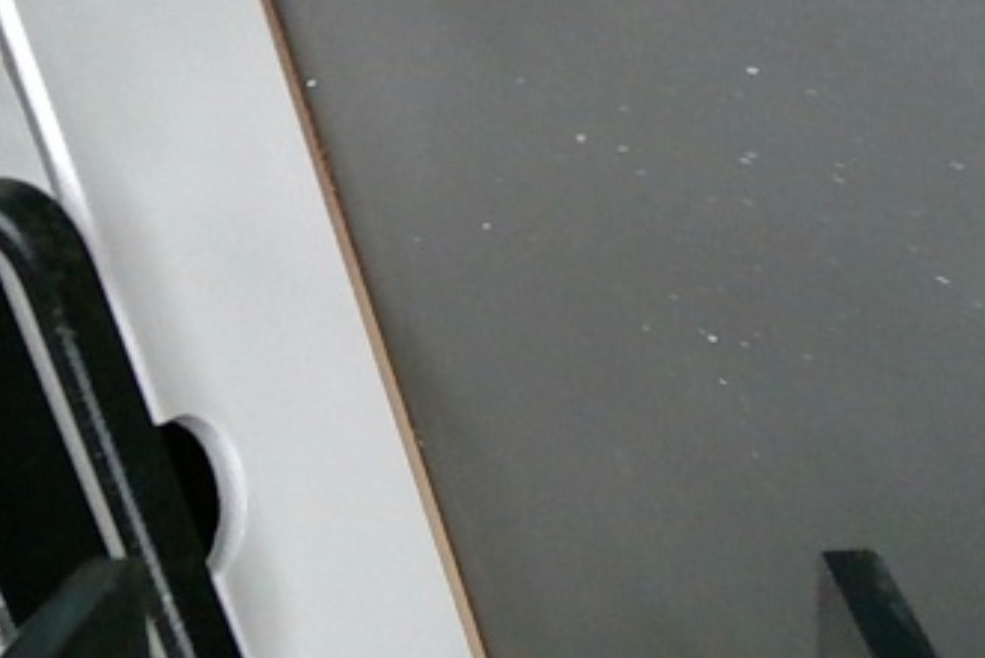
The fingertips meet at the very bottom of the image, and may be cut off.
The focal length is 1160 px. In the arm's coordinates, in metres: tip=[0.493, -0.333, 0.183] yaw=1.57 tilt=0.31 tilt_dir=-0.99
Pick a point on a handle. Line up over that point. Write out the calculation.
Handle: at (46, 454)
Spot straight below the gripper: (693, 238)
Offset right in the picture ≈ -0.104 m
Offset up in the picture ≈ -0.004 m
Picture right, in the arm's axes = (cos(yaw), sin(yaw)) = (cos(1.57), sin(1.57)) = (0.001, 1.000)
Picture up, in the arm's axes = (-sin(yaw), cos(yaw)) = (-1.000, 0.001)
Move = offset right · picture right + offset up · picture up = -0.104 · (0.001, 1.000) + (-0.004) · (-1.000, 0.001) = (0.004, -0.104) m
New position = tip + move = (0.493, -0.333) + (0.004, -0.104) = (0.497, -0.437) m
Distance to move = √(0.004² + (-0.104)²) = 0.104 m
Lined up before moving (within 0.02 m)? 0.104 ≥ 0.02, so no
